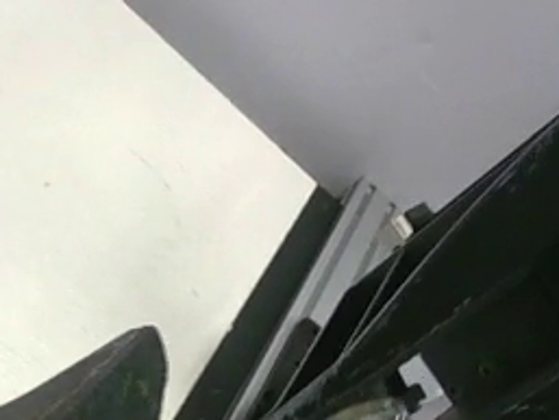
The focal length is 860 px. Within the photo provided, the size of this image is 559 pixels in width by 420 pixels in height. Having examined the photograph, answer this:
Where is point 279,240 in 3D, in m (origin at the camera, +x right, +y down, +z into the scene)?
(0.001, 0.028, 0.793)

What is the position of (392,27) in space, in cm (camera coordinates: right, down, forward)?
(10.5, -16.8, 78.8)

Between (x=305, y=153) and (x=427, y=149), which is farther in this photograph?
(x=305, y=153)

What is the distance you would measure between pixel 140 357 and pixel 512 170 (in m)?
0.10

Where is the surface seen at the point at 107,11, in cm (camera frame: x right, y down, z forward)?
(-15.4, -17.9, 80.4)

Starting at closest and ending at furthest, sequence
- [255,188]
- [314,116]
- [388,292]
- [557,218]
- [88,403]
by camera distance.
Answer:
[88,403], [557,218], [388,292], [255,188], [314,116]

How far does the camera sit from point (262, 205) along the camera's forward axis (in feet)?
2.63

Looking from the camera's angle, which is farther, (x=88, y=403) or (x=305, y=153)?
(x=305, y=153)

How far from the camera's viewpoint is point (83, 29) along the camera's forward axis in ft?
2.54

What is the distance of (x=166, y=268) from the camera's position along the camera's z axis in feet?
2.30

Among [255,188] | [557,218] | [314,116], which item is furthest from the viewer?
[314,116]

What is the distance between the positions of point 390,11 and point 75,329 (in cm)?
39.4

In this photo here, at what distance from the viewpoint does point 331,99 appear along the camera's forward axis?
2.814 ft

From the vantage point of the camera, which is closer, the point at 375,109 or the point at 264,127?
the point at 375,109

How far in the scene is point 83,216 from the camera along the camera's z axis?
68.0 cm

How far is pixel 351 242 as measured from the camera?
2.748 ft

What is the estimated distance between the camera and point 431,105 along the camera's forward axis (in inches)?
32.27

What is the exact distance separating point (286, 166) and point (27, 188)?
27.0cm

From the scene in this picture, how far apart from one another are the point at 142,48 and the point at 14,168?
20.0cm

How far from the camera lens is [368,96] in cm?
84.2

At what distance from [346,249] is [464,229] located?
2.106ft

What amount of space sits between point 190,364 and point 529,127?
38.3 centimetres

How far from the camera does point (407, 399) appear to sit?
19.4cm
